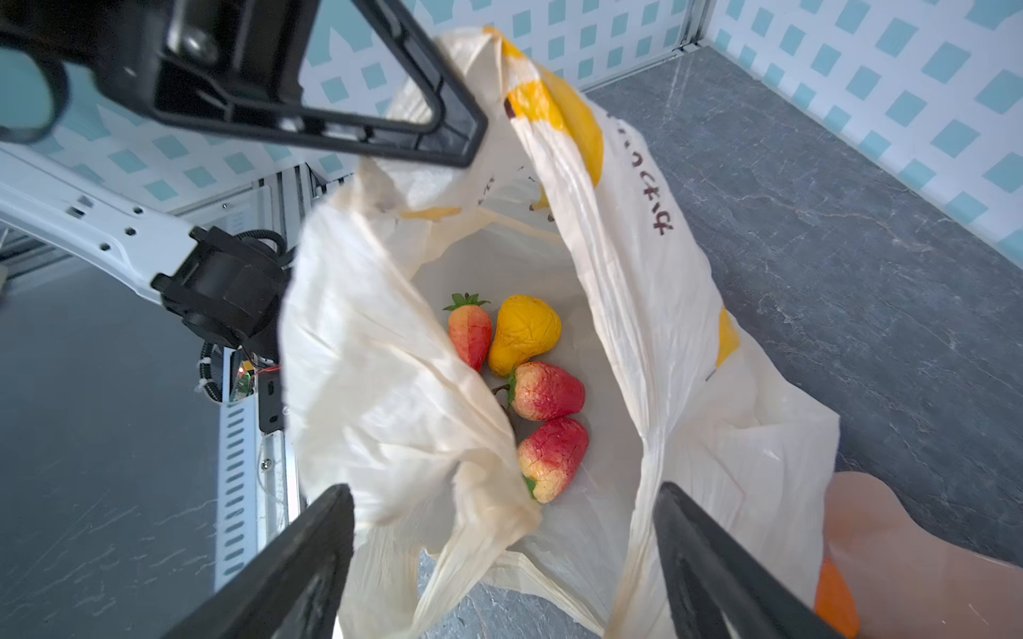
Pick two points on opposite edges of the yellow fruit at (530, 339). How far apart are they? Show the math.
Actual size ~ 6.1 cm
Edge pixels: (494, 331), (555, 346)
Size in the image = sqrt((555 - 494)**2 + (346 - 331)**2) = 63 px
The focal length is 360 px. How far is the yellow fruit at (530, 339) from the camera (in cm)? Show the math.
Depth = focal length * actual size / size in the image = 360 * 6.1 / 63 = 34.9 cm
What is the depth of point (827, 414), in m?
0.174
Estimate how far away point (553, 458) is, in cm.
30.1
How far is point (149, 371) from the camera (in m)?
0.429
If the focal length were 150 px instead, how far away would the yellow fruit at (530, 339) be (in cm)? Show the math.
Depth = focal length * actual size / size in the image = 150 * 6.1 / 63 = 14.5 cm
